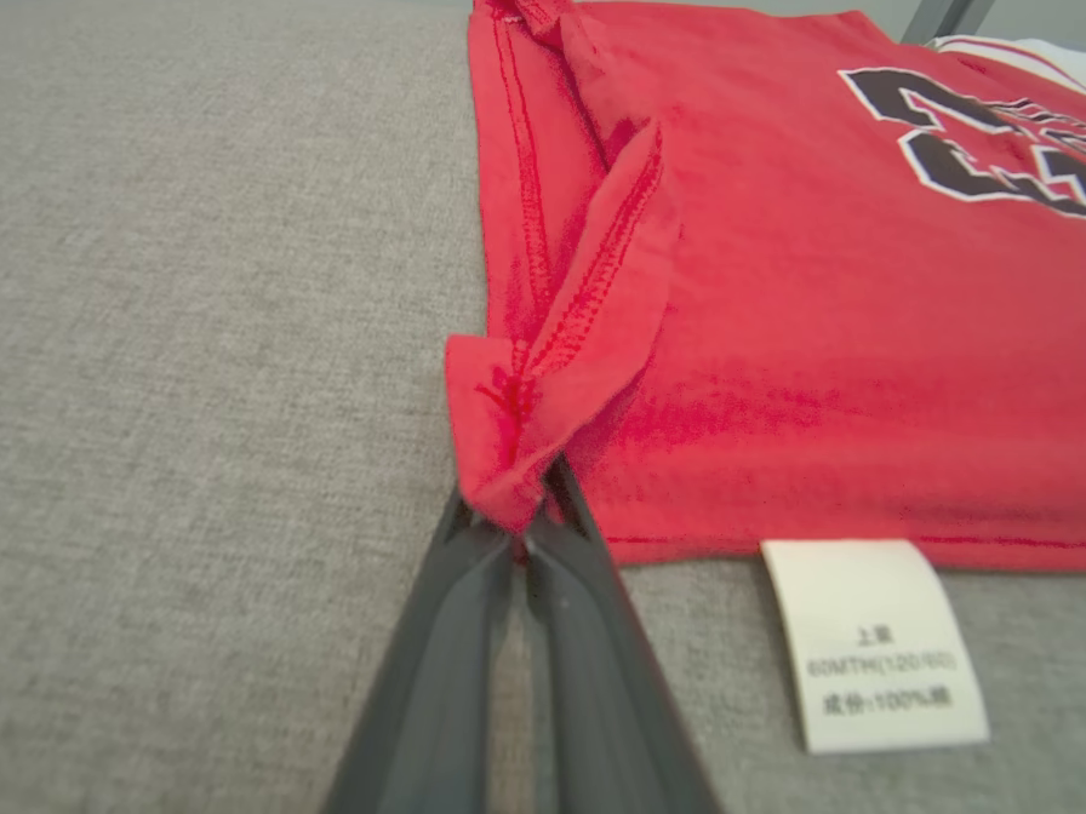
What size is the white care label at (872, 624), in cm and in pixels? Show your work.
True span ≈ 3.3 cm
Edges: (854, 539), (900, 749)
Span in the image = √((900 − 854)² + (749 − 539)²) = 215 px
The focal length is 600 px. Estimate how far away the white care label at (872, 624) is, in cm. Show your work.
Depth = focal length × true span ÷ span in the image = 600 × 3.3 ÷ 215 = 9.2 cm
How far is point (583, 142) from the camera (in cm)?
18.6
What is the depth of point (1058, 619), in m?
0.101
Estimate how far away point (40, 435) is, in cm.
10.8
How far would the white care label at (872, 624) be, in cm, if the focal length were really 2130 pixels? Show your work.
Depth = focal length × true span ÷ span in the image = 2130 × 3.3 ÷ 215 = 32.7 cm
